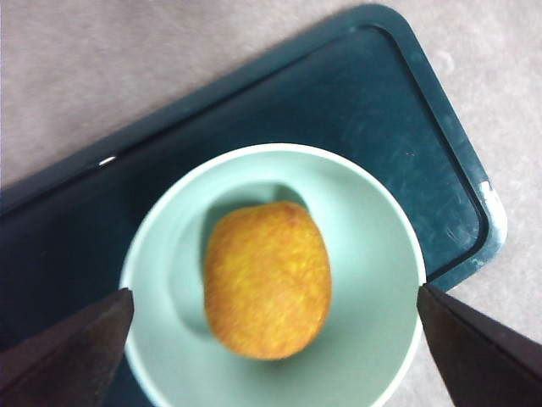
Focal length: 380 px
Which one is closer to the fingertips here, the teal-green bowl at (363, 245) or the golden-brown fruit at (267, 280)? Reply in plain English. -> I'd say the golden-brown fruit.
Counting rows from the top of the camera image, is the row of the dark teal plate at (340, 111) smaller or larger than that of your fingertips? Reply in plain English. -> The row number is smaller for the dark teal plate at (340, 111).
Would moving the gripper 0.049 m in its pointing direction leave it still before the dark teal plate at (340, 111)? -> Yes.
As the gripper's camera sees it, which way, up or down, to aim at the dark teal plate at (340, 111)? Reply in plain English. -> I'd say up.
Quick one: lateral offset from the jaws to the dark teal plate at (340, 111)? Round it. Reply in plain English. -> 0.03 m to the right.
